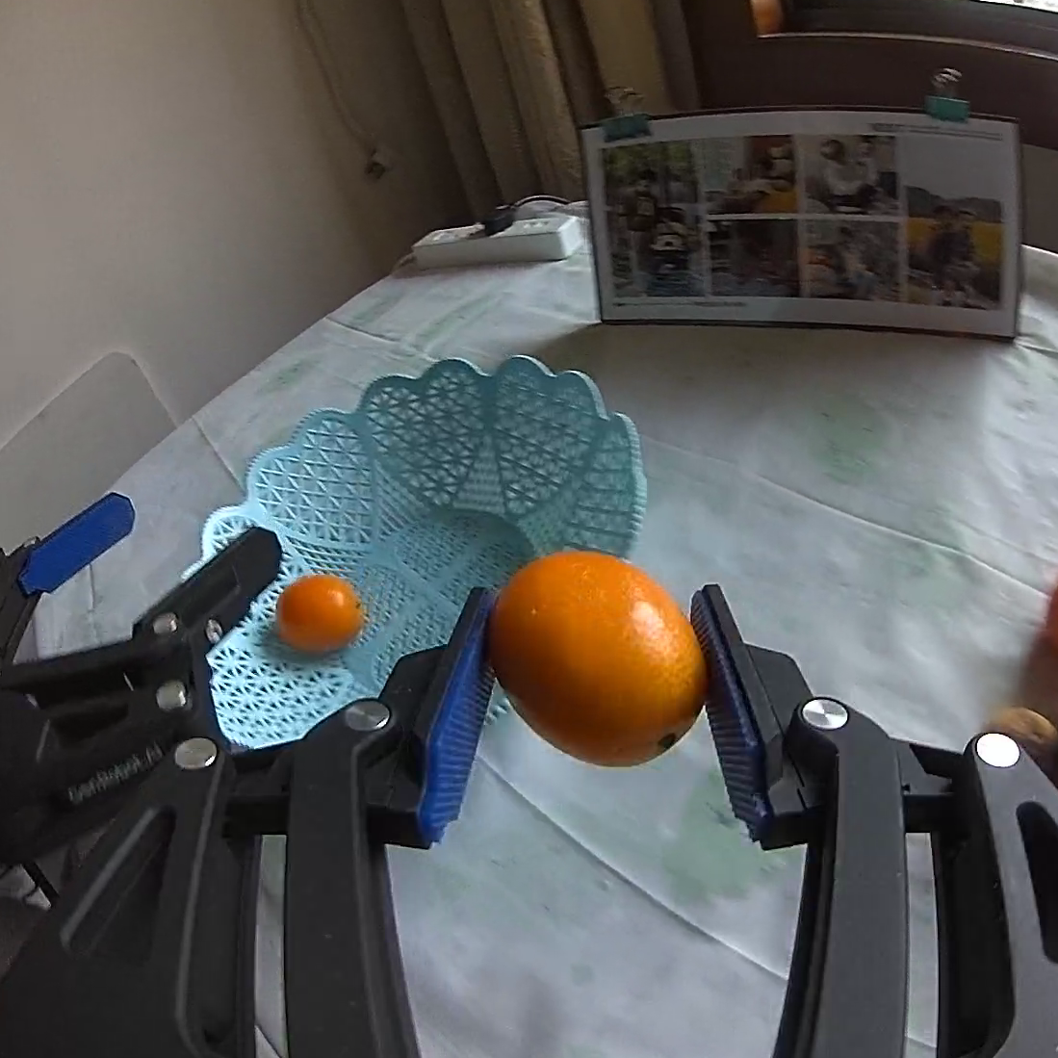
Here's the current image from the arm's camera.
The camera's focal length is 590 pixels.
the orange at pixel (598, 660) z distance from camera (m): 0.09
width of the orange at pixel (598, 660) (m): 0.03
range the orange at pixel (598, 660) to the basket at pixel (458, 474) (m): 0.22
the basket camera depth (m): 0.30
